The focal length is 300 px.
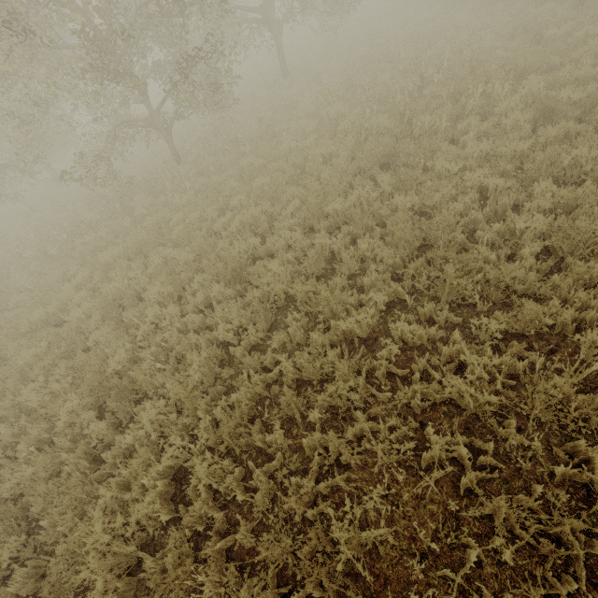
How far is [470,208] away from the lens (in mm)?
5484

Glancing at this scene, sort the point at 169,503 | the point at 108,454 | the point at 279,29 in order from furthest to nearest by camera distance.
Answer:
the point at 279,29 → the point at 108,454 → the point at 169,503

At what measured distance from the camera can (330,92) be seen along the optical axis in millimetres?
11242

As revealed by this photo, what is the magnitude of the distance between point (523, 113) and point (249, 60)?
1026 inches

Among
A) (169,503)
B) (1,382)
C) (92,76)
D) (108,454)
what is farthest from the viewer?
(92,76)

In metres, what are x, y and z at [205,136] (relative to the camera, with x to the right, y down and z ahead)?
(-4.22, -7.29, 13.44)

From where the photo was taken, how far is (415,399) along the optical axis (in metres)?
3.53

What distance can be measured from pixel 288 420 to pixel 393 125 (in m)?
8.38

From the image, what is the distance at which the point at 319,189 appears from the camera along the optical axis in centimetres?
720

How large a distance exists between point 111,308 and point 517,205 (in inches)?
354

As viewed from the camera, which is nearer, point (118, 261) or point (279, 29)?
point (118, 261)

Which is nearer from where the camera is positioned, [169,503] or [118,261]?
[169,503]

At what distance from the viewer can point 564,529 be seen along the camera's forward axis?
254 centimetres

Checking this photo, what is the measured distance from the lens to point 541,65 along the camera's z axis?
7.81 meters

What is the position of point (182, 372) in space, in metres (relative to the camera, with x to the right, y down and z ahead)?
(-1.87, 1.18, 4.80)

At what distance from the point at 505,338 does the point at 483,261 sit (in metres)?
1.34

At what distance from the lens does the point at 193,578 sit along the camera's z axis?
10.9ft

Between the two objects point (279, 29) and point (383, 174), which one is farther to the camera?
point (279, 29)

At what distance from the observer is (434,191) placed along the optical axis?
586cm

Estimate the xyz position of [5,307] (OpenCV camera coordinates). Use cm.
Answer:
(-878, 27, 894)

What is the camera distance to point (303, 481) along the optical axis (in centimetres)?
341

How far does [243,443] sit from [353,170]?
21.5 feet

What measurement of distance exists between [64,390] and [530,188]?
9.66m
